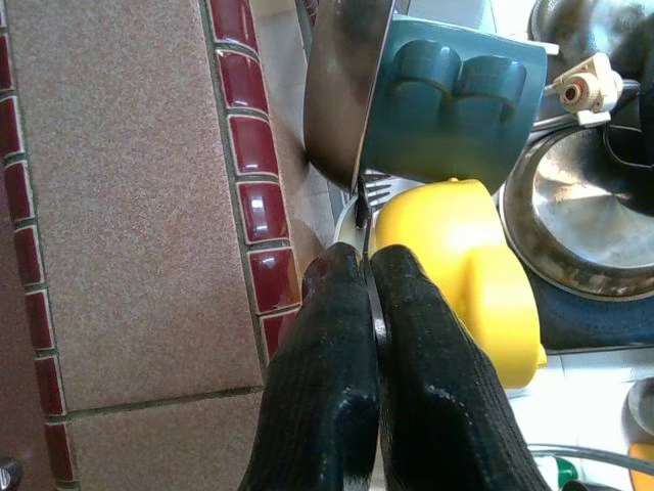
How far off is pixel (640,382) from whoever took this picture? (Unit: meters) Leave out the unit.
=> 0.615
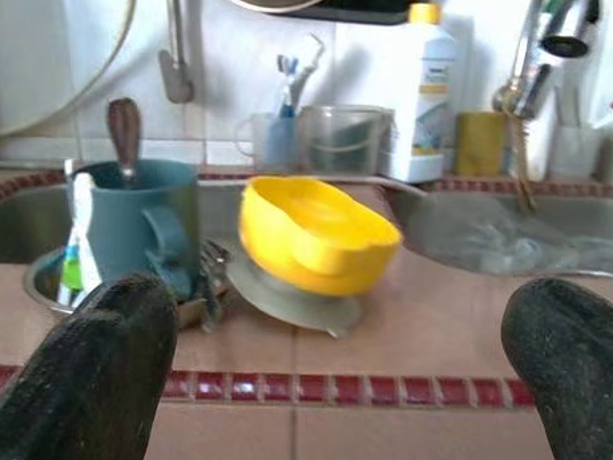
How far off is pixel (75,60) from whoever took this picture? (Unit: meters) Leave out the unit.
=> 0.770
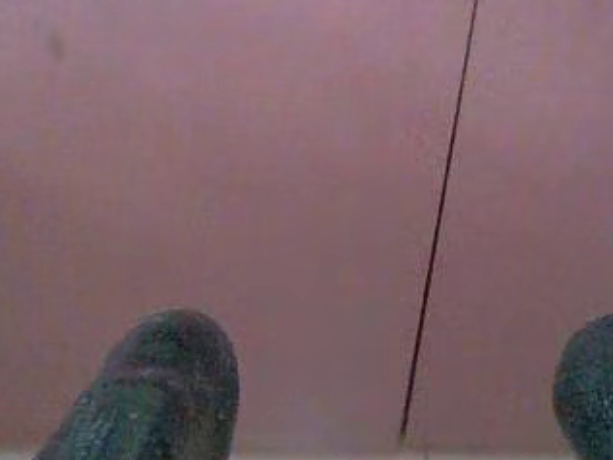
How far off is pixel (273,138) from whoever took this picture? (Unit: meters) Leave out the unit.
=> 0.479
